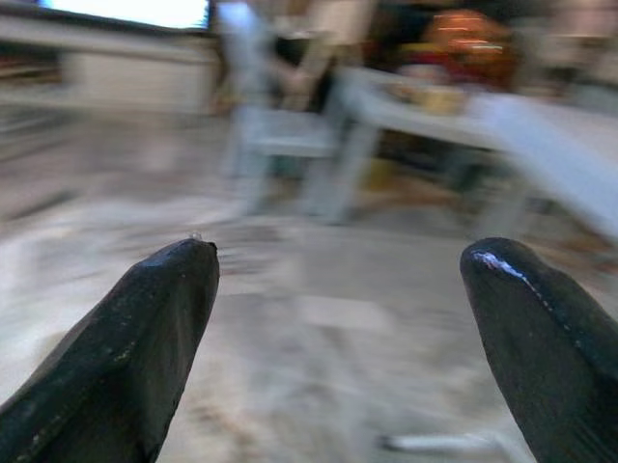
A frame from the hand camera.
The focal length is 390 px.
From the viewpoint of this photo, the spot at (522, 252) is 8.4 cm away.
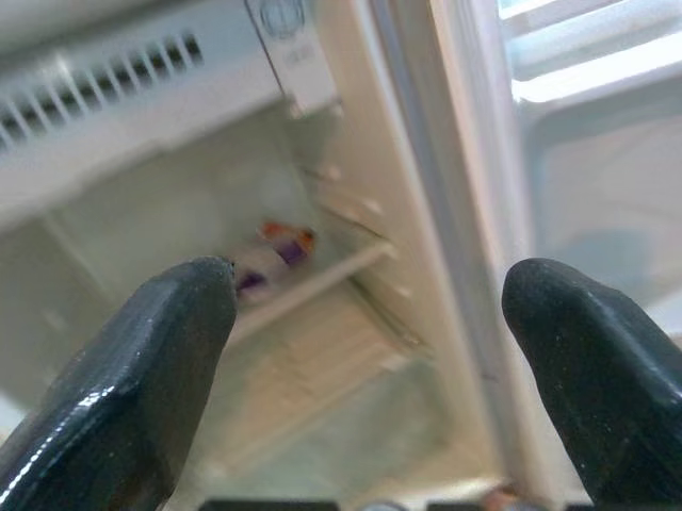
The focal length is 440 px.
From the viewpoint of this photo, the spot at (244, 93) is 40.7 cm away.
